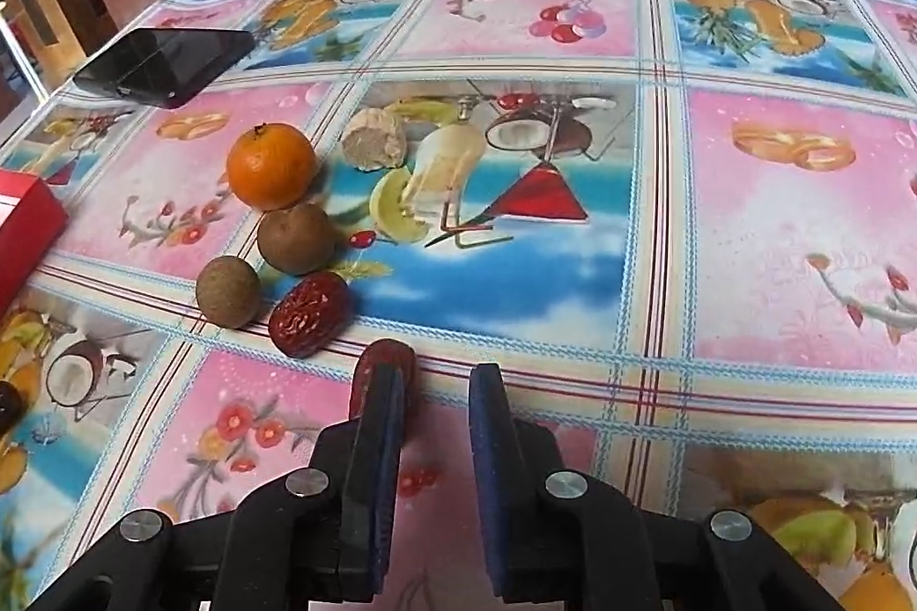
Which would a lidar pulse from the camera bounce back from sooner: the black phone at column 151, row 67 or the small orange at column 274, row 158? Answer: the small orange
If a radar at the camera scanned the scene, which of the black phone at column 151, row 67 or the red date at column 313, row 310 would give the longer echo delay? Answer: the black phone
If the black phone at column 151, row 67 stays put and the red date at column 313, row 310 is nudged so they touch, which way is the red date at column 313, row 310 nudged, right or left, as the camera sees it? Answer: left
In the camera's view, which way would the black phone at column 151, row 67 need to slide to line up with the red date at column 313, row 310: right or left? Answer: right
